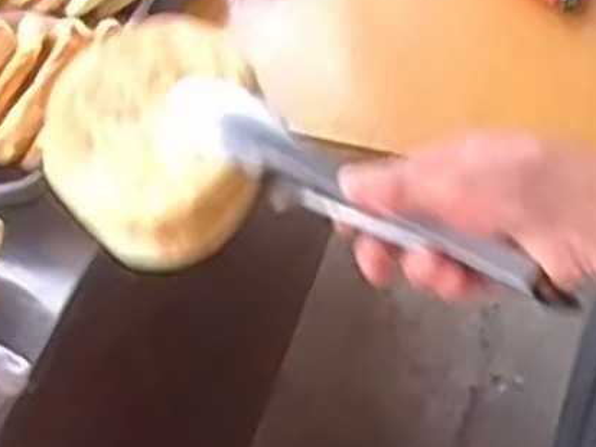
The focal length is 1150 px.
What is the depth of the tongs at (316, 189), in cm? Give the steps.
Opposite edges: (180, 82), (579, 312)
Actual size ≈ 24.4 cm
Apparent size = √((579 − 180)² + (312 − 82)²) = 461 px
Depth = focal length × actual size / apparent size = 1150 × 24.4 / 461 = 60.9 cm
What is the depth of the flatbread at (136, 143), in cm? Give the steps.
Opposite edges: (155, 15), (154, 273)
Actual size ≈ 14.7 cm
Apparent size = √((155 − 154)² + (273 − 15)²) = 258 px
Depth = focal length × actual size / apparent size = 1150 × 14.7 / 258 = 65.5 cm
